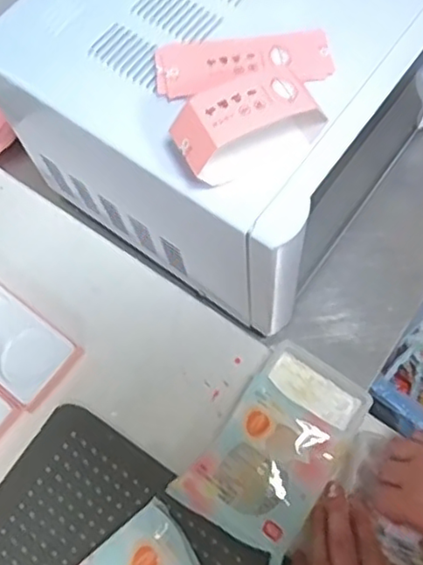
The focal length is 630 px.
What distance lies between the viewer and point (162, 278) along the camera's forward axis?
2.271 feet

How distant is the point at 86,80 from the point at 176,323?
0.28 metres

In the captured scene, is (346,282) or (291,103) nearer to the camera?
(291,103)

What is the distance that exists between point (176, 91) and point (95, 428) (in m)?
0.35

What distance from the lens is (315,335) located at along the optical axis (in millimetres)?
685

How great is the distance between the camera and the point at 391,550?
57.5cm

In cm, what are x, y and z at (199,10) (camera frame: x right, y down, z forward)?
(-1.0, -23.1, 51.1)

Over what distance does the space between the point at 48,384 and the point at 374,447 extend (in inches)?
12.95

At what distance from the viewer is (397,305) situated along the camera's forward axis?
0.69 meters

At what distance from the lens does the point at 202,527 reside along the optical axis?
1.983ft

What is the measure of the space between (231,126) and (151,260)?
316 millimetres

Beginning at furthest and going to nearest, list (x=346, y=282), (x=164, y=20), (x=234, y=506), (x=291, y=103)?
(x=346, y=282)
(x=234, y=506)
(x=164, y=20)
(x=291, y=103)

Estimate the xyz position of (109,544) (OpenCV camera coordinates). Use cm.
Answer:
(-8.8, 22.6, 57.4)

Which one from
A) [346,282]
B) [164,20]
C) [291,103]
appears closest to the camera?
[291,103]

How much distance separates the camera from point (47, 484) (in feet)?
2.08

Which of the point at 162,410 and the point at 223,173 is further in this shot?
the point at 162,410

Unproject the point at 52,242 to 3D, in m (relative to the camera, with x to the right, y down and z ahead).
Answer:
(-0.182, -0.047, 0.717)

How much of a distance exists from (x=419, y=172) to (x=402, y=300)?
168mm

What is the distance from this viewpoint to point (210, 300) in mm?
685

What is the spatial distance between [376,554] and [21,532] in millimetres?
326

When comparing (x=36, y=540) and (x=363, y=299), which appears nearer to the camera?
(x=36, y=540)

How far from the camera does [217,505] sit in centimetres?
58.1

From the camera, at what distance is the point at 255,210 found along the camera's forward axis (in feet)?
1.46
